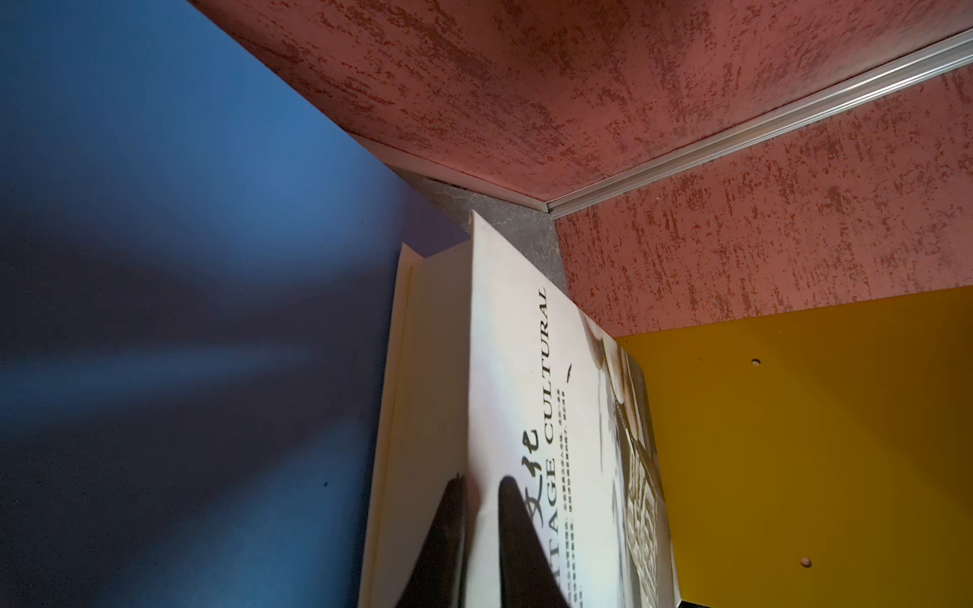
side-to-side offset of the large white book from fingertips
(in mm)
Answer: 13 right
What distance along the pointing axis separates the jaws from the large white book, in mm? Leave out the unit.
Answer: 35
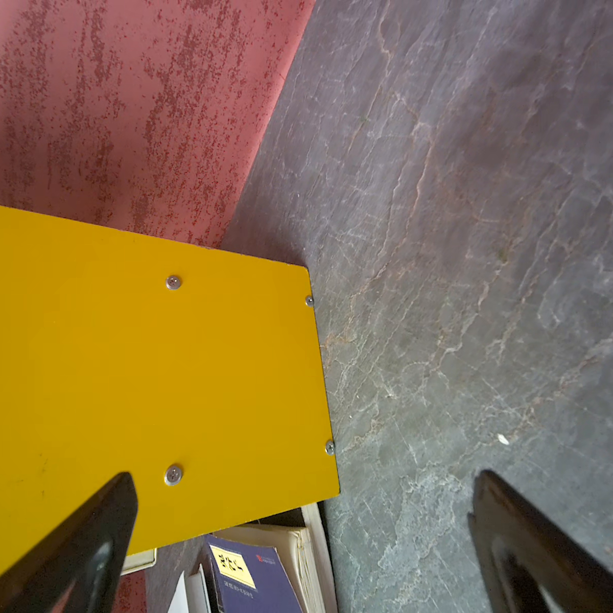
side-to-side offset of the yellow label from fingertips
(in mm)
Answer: 66 left
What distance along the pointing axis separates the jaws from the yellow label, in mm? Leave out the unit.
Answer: 137
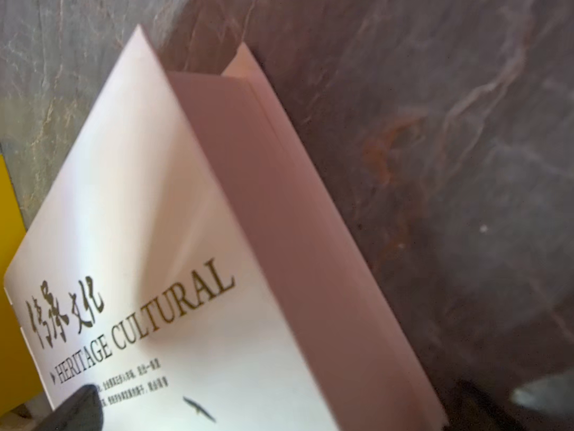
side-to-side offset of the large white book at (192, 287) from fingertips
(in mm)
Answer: 17 left
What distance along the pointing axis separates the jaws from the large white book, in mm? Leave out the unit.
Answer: 6
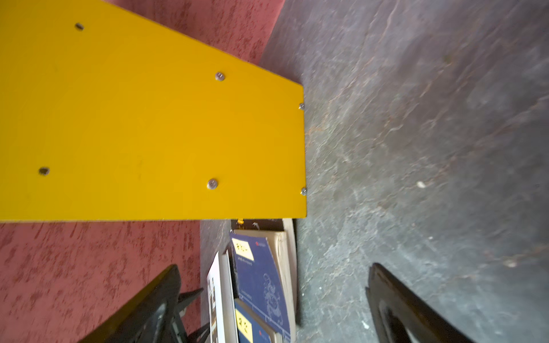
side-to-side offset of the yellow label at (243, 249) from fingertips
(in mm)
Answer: 49 left
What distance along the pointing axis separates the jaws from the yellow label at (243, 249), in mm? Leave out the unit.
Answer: 195
